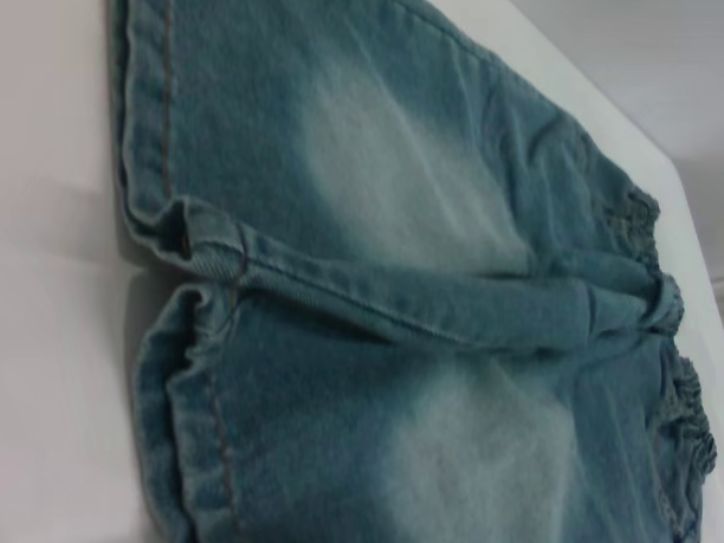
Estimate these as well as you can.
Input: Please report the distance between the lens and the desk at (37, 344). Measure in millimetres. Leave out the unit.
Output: 166
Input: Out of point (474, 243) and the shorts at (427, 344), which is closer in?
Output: shorts at (427, 344)
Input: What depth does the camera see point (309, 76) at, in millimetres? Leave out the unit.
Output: 273
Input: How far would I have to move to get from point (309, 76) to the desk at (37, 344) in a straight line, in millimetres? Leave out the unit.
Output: 150
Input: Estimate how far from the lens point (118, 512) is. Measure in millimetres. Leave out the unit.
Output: 170
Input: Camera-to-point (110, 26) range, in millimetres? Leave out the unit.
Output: 208
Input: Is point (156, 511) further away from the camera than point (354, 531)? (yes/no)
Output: No.
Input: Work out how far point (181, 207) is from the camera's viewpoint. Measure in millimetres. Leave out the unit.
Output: 180
